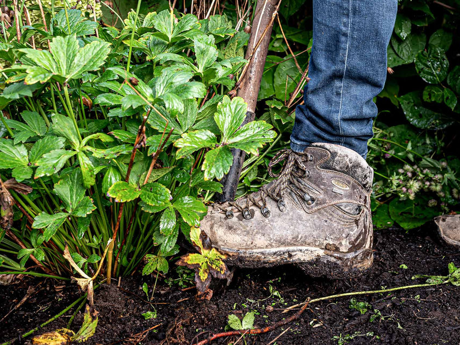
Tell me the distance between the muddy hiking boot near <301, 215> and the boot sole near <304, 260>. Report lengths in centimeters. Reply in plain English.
I get 7.6 centimetres.
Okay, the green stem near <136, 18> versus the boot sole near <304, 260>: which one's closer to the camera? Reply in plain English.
The green stem, it seems.
